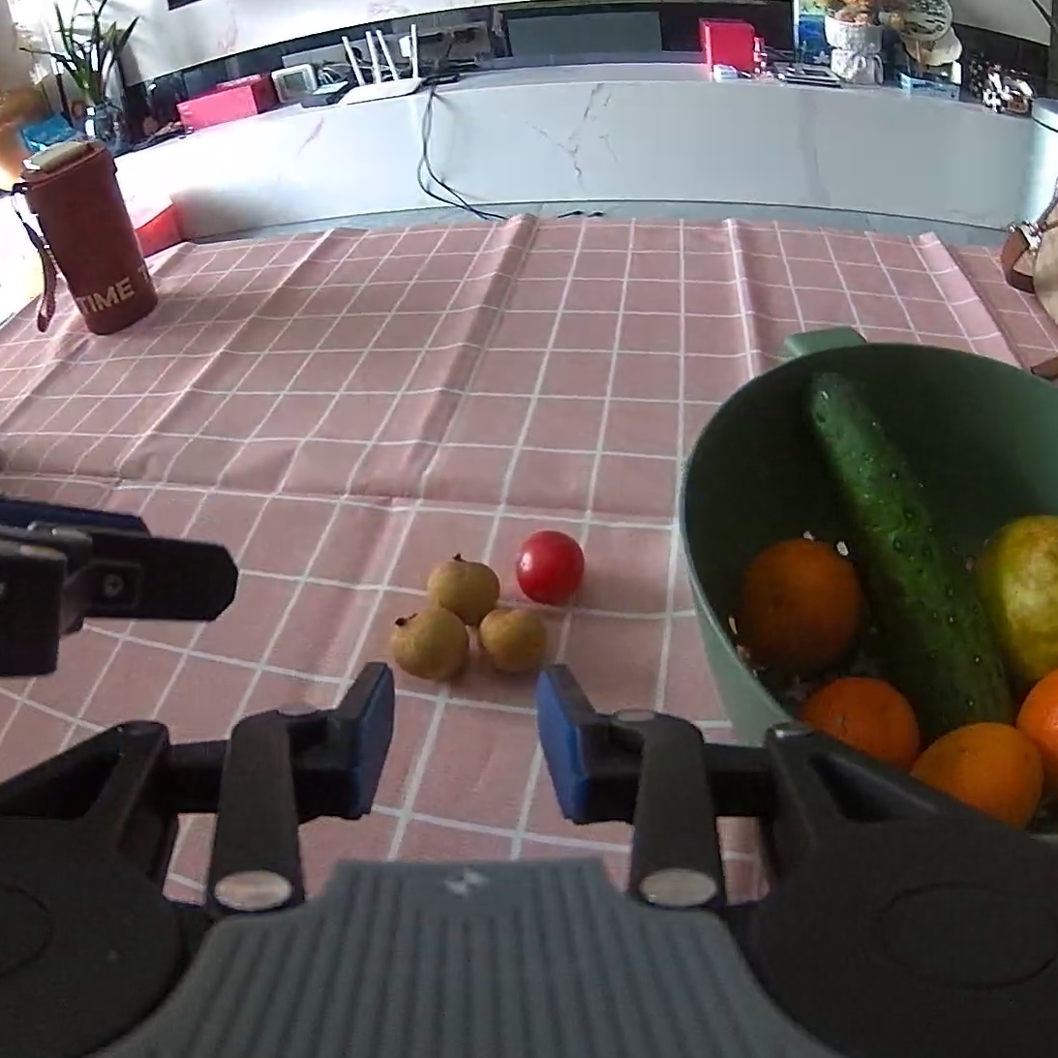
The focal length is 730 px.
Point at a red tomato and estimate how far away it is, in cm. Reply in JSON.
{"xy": [550, 566], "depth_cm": 27.4}
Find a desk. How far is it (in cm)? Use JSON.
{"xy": [383, 361], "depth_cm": 43.9}
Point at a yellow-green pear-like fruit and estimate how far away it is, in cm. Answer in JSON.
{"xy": [1056, 598], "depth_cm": 17.6}
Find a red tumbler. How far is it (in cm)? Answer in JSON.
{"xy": [93, 245], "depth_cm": 50.9}
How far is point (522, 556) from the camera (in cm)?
28.1
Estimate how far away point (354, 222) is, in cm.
176.4
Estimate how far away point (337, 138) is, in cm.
165.0
